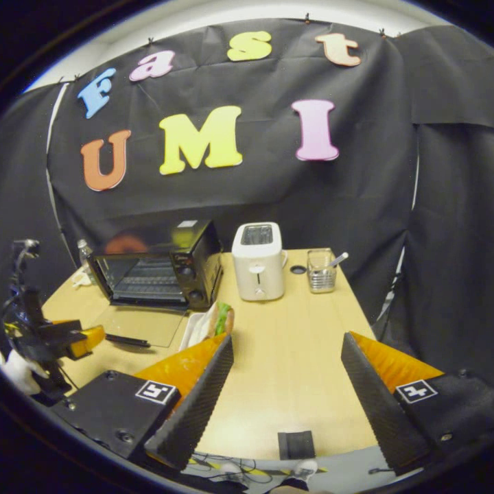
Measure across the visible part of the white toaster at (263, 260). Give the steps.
Physical size ≈ 13.3 cm
Opposite edges: (233, 266), (286, 257)
Apparent size = √((286 − 233)² + (266 − 257)²) = 54 px
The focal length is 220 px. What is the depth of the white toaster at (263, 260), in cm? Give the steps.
Depth = focal length × physical size ÷ apparent size = 220 × 13.3 ÷ 54 = 54.2 cm
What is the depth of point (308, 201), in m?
0.865
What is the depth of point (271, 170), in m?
0.807
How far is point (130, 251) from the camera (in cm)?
47.2
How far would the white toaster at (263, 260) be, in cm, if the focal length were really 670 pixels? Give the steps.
Depth = focal length × physical size ÷ apparent size = 670 × 13.3 ÷ 54 = 165.0 cm
